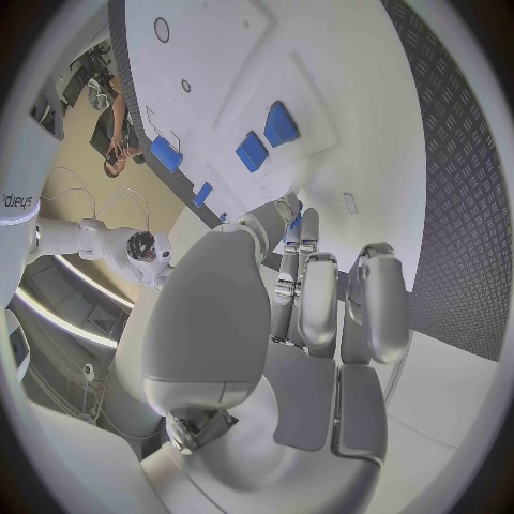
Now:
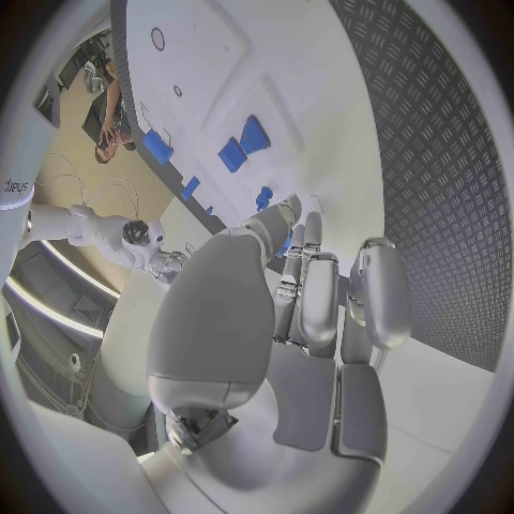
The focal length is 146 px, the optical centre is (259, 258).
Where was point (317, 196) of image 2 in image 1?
[351, 194]
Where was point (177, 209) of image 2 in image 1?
[188, 219]
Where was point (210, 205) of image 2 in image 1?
[223, 211]
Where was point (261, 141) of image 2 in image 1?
[289, 132]
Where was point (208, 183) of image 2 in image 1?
[221, 188]
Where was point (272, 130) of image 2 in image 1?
[302, 117]
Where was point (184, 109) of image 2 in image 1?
[194, 107]
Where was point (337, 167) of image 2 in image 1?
[377, 159]
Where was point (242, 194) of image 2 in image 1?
[261, 197]
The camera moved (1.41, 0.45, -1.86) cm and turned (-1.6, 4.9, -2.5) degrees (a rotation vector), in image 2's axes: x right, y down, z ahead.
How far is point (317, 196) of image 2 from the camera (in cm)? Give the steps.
In image 1: (351, 194)
Lens distortion: too large to triangulate
Estimated depth ≈ 12.7 cm
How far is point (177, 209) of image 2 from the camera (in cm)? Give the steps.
In image 1: (188, 219)
Lens distortion: too large to triangulate
Estimated depth ≈ 150.2 cm
